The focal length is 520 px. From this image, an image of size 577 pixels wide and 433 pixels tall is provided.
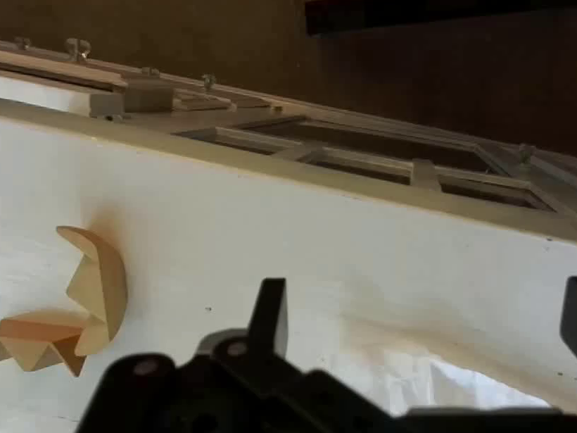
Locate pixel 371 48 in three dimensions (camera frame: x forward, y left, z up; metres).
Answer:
(1.255, -0.203, 0.408)

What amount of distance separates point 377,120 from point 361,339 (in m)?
1.042

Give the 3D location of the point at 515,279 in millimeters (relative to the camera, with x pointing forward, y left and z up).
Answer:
(250, -114, -32)

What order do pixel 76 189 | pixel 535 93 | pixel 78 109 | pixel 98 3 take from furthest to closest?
pixel 98 3
pixel 535 93
pixel 78 109
pixel 76 189

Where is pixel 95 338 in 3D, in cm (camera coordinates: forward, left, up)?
(29.4, 10.6, -6.8)

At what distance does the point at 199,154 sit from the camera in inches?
11.10

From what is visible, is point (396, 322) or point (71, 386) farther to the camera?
point (71, 386)

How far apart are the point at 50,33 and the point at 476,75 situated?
3.654 feet

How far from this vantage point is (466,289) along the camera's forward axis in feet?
0.842

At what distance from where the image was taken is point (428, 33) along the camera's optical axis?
1218mm

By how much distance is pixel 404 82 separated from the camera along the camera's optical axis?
125.8 cm

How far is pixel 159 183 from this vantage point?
0.284 m

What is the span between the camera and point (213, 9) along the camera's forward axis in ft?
4.319

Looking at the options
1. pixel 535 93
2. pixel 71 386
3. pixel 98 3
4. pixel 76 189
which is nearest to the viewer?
pixel 76 189

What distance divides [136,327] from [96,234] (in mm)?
59

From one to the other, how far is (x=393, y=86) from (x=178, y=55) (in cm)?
55.9

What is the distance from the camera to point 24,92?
0.523 m

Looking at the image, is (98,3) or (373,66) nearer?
(373,66)

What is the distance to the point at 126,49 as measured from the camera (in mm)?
1402

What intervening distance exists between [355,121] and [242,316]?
995 mm

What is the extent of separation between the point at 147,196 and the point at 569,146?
120.9 cm

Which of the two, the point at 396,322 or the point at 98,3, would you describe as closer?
the point at 396,322

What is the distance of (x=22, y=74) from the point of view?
573mm
